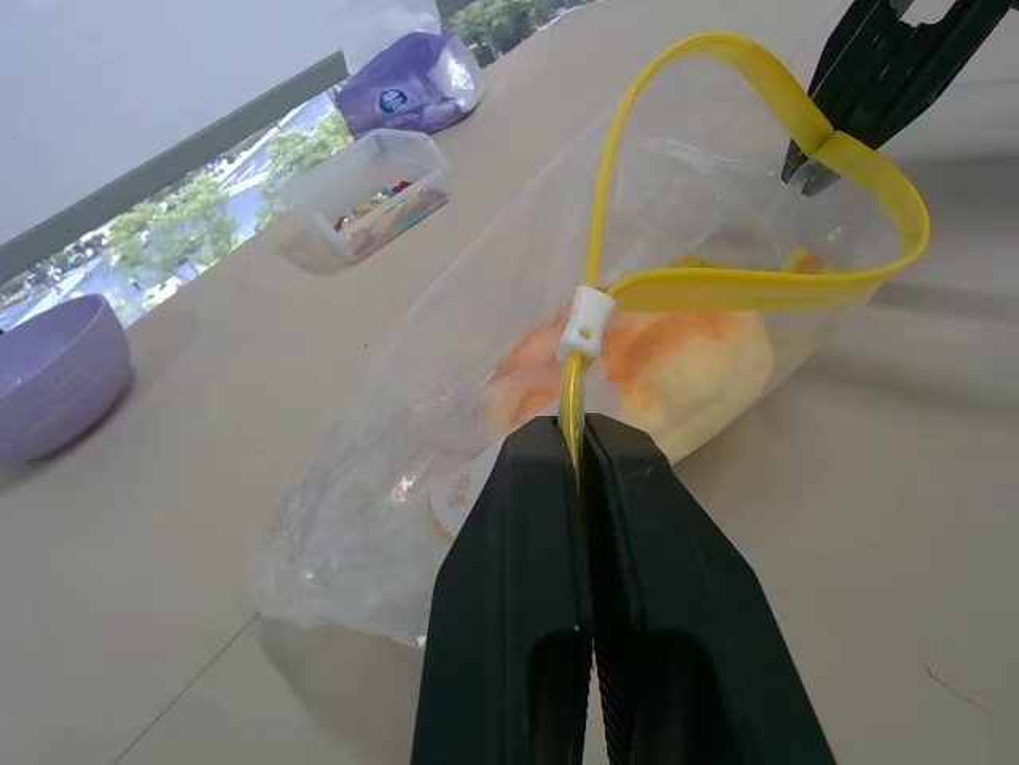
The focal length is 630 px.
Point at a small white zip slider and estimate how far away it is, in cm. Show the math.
Position in the image: (593, 306)
Endpoints: (578, 351), (597, 291)
Apparent size = sqrt((597 - 578)^2 + (351 - 291)^2) = 63 px
True size: about 1.0 cm
Distance from the camera = focal length * true size / apparent size = 630 * 1.0 / 63 = 10.0 cm
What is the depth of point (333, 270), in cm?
46.3
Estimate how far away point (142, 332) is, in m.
0.52
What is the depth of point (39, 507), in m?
0.37
